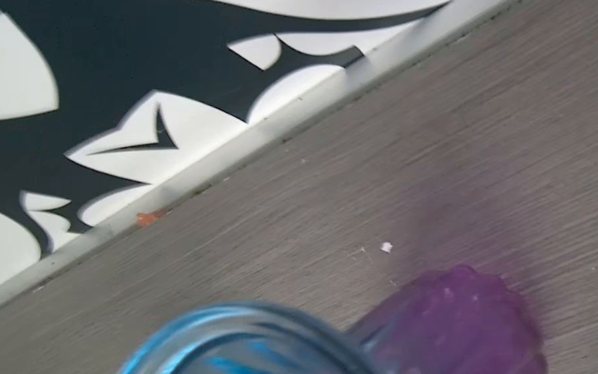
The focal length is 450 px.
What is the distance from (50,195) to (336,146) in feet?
0.883

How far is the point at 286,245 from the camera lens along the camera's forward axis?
37.3cm

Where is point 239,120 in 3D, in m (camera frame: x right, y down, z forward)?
(-0.046, -0.052, 0.420)

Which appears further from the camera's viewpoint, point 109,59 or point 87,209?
point 87,209

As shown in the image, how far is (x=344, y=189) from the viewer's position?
350 mm

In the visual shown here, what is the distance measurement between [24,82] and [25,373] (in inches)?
13.39

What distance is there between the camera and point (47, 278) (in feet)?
1.788

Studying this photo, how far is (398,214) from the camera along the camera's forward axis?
12.63 inches

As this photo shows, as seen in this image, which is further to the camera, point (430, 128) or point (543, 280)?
point (430, 128)

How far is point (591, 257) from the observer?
24.2 centimetres

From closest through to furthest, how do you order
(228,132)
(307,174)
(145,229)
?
1. (307,174)
2. (228,132)
3. (145,229)

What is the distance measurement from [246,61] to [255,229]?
4.88 inches

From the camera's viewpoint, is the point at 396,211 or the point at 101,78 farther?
the point at 101,78

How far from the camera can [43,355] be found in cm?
52.6

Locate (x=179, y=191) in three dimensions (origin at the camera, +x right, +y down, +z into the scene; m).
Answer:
(-0.104, 0.007, 0.456)

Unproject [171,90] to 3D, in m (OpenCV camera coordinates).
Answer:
(-0.086, -0.063, 0.368)

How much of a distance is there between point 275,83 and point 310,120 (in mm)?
38

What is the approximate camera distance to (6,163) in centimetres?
40.9

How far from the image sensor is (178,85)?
1.199ft

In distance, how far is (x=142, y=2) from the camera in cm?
29.5

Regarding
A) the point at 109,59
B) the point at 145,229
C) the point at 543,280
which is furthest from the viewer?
the point at 145,229

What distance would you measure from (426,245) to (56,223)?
38.5 cm
